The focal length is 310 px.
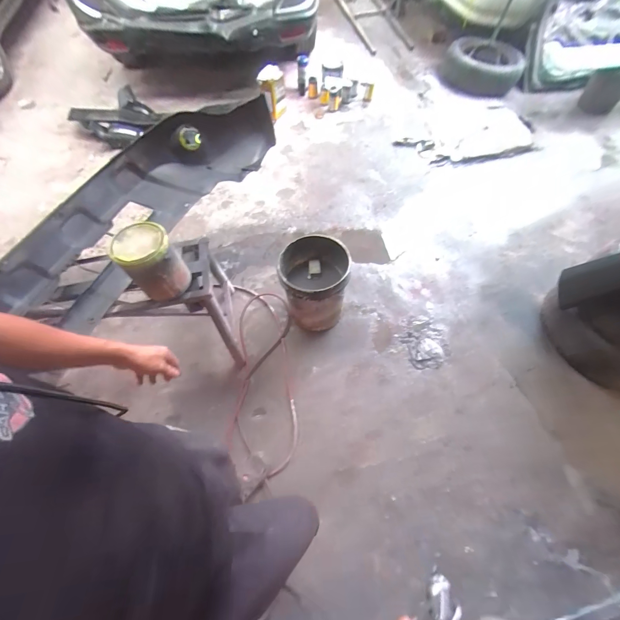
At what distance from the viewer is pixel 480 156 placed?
202.8 cm

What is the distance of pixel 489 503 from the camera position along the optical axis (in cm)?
111.3

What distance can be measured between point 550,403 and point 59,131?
3.188 metres

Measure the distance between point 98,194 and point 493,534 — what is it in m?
1.888

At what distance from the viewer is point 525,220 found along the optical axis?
1.774 meters

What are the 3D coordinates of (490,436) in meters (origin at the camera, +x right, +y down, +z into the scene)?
(0.699, 0.491, 1.214)

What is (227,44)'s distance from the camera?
1.870m

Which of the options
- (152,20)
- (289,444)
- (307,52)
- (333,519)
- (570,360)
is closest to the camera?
(333,519)

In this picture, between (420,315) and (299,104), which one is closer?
(420,315)

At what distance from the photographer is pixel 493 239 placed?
1704mm

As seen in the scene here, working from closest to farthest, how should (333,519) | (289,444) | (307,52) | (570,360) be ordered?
(333,519) → (289,444) → (570,360) → (307,52)

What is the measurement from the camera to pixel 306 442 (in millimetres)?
1238

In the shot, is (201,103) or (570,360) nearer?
(570,360)

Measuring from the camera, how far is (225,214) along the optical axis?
187.0cm

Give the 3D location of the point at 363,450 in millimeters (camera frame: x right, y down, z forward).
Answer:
(210, 549, 1223)

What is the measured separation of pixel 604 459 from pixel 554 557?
1.330ft

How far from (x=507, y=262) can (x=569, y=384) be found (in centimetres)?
65.4

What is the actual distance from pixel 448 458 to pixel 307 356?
689 mm

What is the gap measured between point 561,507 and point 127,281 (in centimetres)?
168.0

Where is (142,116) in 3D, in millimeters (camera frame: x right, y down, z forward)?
(-1095, -1263, 2046)

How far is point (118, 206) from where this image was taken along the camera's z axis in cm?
119.2

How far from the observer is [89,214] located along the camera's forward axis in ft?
3.844
